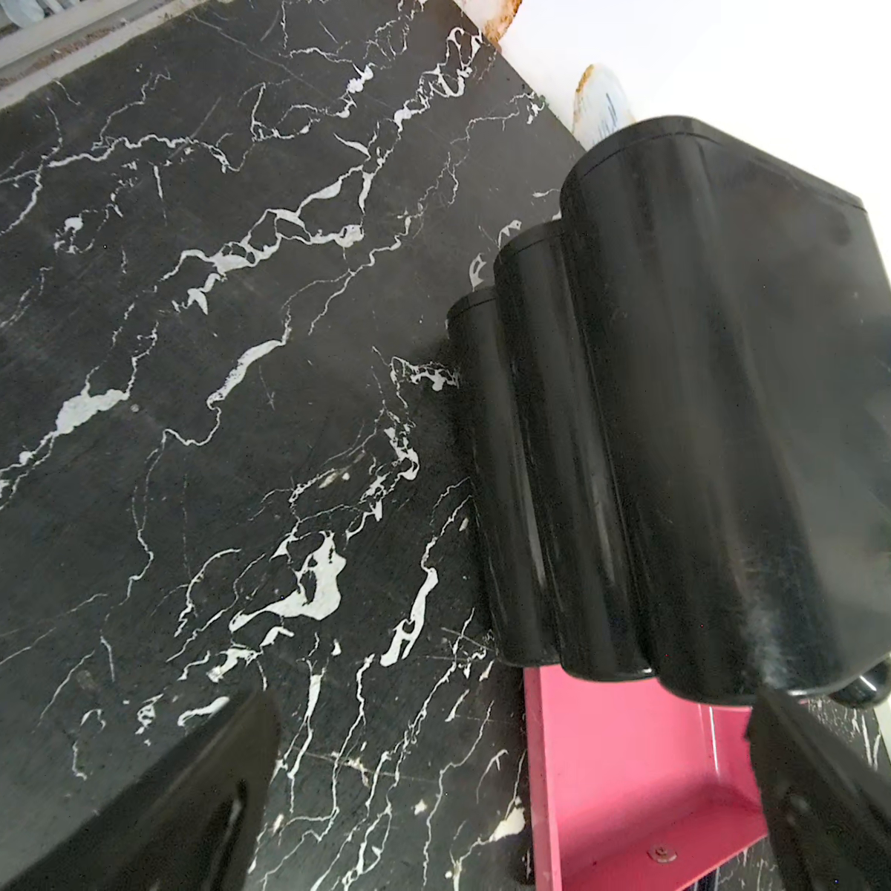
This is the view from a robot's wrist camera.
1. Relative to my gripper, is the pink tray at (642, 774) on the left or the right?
Right.
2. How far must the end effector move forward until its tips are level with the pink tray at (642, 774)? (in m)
~0.129 meters.
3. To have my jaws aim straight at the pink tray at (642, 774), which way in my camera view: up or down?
Down.
